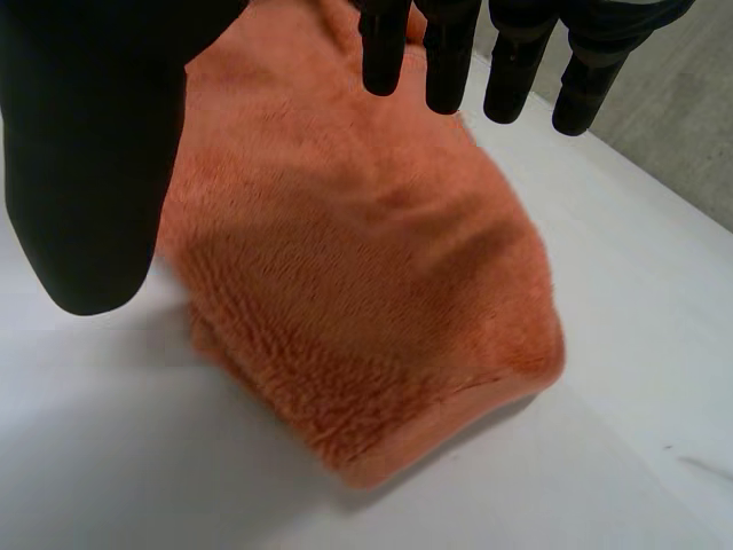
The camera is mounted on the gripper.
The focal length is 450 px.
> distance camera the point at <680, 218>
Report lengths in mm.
Around 508 mm
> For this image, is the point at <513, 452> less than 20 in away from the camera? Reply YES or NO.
YES
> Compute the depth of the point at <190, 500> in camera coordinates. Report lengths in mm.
Around 121 mm
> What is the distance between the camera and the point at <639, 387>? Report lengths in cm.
Around 22.1 cm
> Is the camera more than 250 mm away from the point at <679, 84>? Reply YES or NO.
YES
